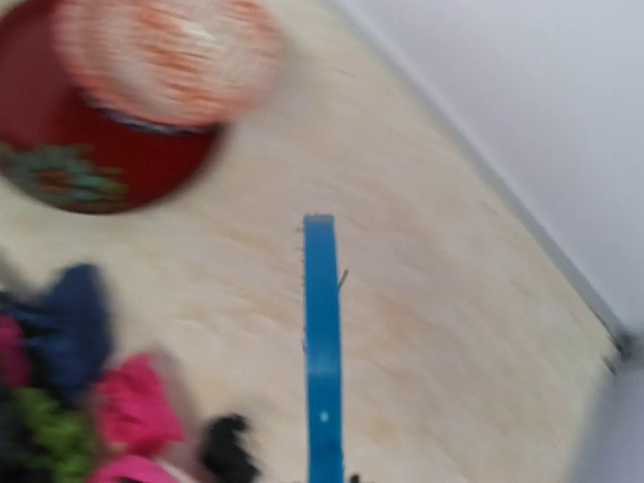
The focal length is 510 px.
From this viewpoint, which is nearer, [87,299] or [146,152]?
[87,299]

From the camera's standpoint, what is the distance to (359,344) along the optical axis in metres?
0.327

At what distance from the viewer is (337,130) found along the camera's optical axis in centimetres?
37.3

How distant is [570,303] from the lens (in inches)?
17.61

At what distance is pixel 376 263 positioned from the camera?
35.3cm

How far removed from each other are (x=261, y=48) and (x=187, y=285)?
5.63 inches

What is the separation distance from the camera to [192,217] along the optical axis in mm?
299

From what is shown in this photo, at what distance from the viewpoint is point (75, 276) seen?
23.7 cm

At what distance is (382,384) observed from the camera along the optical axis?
12.83 inches

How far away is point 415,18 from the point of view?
1.369 feet

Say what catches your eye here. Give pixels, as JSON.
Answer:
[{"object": "brush", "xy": [320, 343]}]

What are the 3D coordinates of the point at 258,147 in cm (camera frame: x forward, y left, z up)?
(33.6, 3.9, 6.2)

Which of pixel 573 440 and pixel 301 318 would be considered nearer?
pixel 301 318

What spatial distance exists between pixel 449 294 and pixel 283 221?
0.140 meters

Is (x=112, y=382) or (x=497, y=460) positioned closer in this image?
(x=112, y=382)

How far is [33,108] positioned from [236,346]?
17.9 cm

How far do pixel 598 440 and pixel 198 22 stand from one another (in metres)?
0.506

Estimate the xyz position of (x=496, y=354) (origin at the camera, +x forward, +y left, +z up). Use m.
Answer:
(0.382, -0.140, -0.088)
